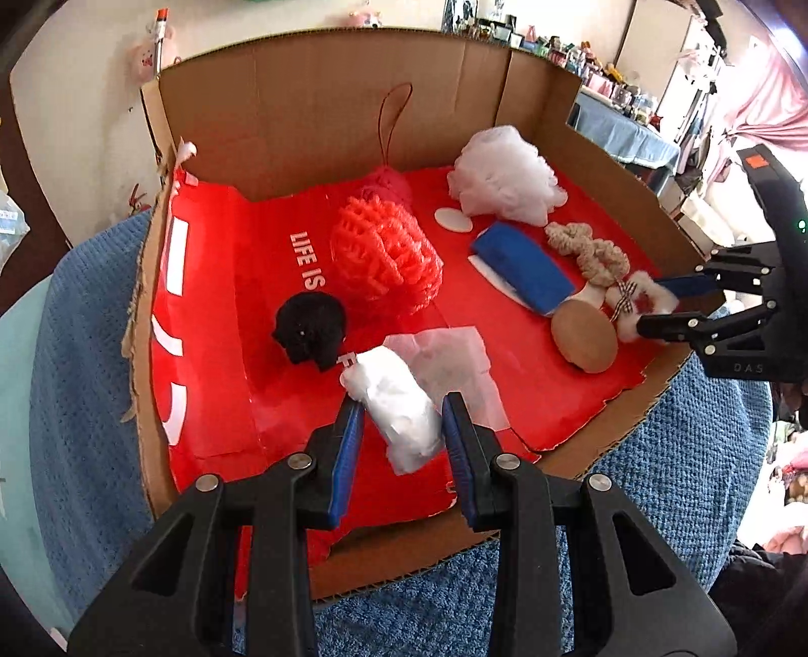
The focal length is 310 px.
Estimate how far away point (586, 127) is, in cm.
71.3
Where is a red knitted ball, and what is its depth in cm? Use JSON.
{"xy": [383, 254], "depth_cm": 12.8}
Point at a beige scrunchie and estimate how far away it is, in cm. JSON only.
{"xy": [601, 261], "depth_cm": 21.0}
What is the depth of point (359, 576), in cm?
8.2
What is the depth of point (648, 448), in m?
0.150
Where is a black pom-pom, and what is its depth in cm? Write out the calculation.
Location: (309, 325)
Opposite edges: (300, 362), (319, 291)
Apparent size = sqrt((319 - 300)**2 + (362 - 291)**2) = 73 px
Physical size ~ 3.4 cm
Distance from the camera = focal length * physical size / apparent size = 310 * 3.4 / 73 = 14.4 cm
